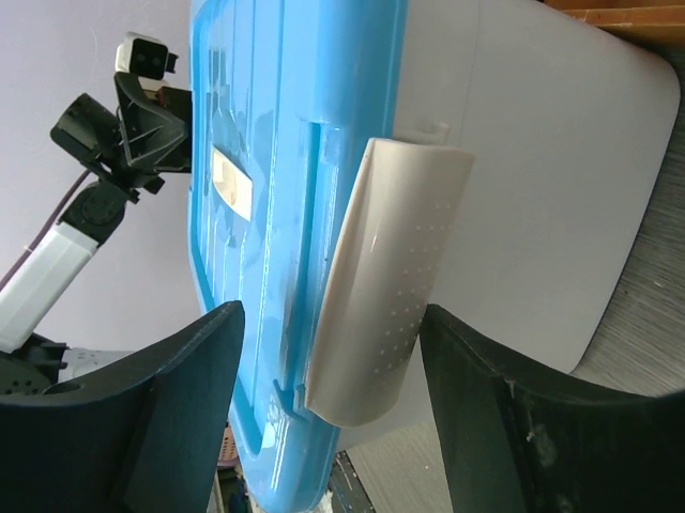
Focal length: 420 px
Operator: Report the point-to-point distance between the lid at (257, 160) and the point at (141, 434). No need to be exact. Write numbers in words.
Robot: One hundred fourteen millimetres
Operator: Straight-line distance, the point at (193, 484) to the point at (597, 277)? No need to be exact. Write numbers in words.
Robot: One hundred ninety-seven millimetres
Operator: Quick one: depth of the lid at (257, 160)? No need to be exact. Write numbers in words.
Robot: One hundred sixty-three millimetres
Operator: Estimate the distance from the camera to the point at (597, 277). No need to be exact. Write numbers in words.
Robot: Two hundred three millimetres
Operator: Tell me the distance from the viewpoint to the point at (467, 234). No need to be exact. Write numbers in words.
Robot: One hundred fifty-two millimetres
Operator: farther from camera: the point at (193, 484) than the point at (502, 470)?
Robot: Yep
